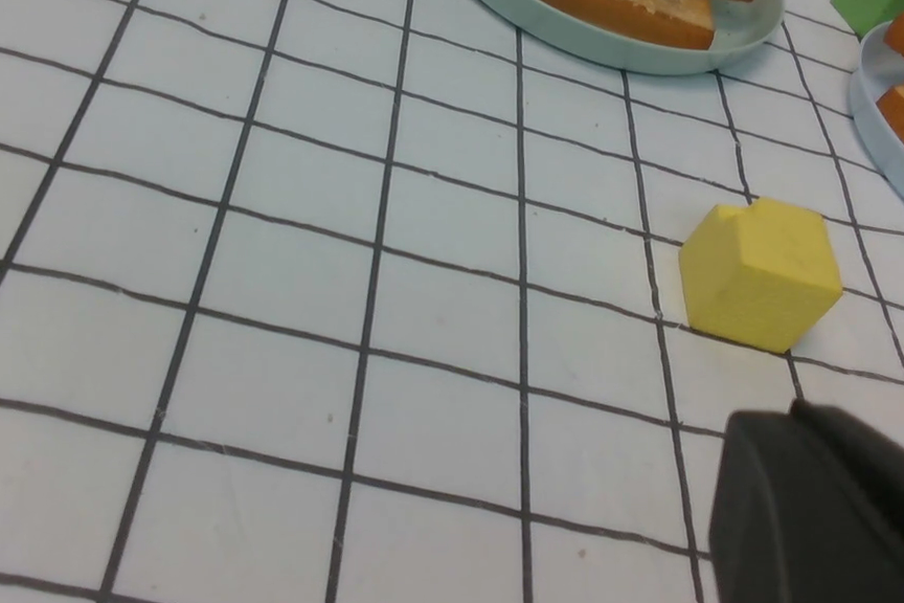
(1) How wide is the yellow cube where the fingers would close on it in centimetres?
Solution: 5.3 cm
